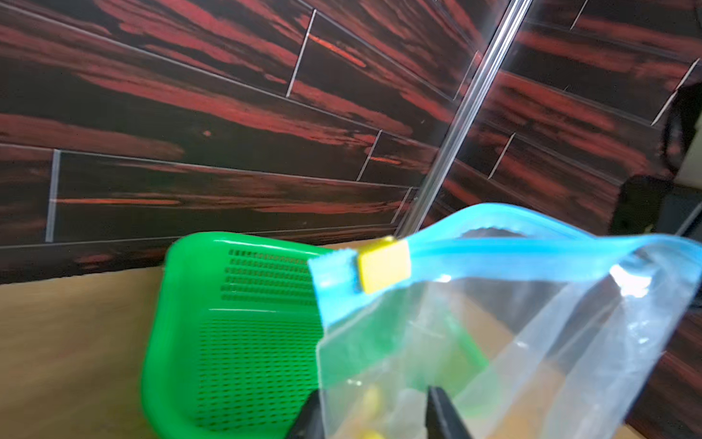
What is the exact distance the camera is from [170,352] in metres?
0.26

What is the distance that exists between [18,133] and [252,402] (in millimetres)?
316

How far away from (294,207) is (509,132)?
537 mm

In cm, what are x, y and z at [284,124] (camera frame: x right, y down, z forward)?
(-9.7, -13.2, 48.7)

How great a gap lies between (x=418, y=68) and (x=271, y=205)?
0.38 metres

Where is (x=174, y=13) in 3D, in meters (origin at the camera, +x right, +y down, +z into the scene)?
(-0.171, -0.188, 0.325)

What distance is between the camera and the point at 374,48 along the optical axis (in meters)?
0.53

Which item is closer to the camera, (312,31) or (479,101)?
(312,31)

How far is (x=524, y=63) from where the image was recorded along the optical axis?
0.73 m

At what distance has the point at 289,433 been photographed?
76 millimetres

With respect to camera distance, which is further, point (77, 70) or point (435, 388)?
point (77, 70)

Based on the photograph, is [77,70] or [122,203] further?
[122,203]

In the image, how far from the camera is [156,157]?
1.283 feet

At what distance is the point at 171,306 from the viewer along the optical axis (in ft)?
0.95

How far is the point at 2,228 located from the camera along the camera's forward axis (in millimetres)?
331

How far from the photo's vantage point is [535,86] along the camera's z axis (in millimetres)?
711

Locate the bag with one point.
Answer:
[546,328]

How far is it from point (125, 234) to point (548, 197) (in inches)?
30.69
